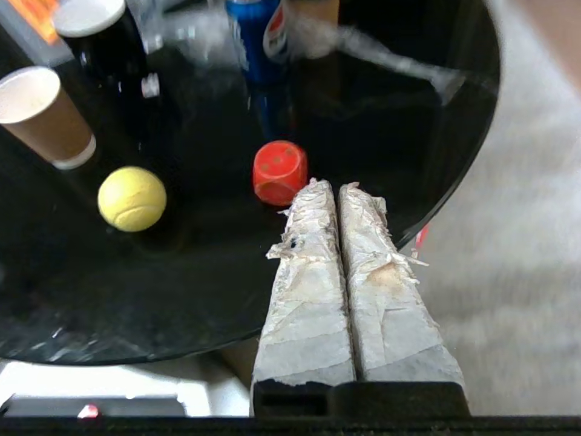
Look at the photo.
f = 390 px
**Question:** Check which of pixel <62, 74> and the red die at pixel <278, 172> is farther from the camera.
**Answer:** Pixel <62, 74>

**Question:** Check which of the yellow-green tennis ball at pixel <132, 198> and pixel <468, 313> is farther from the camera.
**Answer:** Pixel <468, 313>

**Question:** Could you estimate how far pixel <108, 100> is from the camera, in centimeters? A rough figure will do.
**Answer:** 53 centimeters

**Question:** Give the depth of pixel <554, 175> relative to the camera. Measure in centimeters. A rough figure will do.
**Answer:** 88 centimeters

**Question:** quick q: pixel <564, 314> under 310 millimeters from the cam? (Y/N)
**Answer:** N

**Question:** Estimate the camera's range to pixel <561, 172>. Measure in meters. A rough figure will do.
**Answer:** 0.88 meters

